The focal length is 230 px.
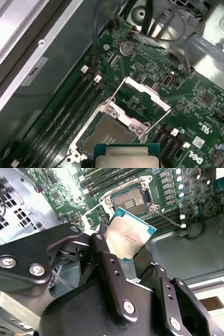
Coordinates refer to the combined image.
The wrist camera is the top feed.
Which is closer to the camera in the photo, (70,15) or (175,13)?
(70,15)

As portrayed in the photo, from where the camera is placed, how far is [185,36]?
31.1cm

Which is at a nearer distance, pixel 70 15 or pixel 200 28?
pixel 70 15

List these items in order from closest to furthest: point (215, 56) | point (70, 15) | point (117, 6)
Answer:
point (70, 15)
point (117, 6)
point (215, 56)

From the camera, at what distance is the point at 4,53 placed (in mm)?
329

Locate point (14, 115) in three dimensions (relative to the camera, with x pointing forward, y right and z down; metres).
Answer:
(0.225, -0.095, 0.031)

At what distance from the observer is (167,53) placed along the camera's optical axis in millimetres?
297

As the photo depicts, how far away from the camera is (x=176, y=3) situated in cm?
30.4

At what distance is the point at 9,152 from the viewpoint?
0.966ft

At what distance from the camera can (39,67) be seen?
19.5 centimetres

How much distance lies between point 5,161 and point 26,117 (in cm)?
7.7

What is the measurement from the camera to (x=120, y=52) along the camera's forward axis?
298 mm

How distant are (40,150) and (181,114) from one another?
187mm

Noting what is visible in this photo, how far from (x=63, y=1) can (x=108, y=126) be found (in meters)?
0.181

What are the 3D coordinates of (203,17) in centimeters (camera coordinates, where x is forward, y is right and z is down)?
(23.5, 9.7, -7.1)

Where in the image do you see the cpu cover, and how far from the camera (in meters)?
(140, 104), 0.296 meters

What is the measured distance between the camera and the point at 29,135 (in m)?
0.298

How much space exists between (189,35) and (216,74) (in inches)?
2.63
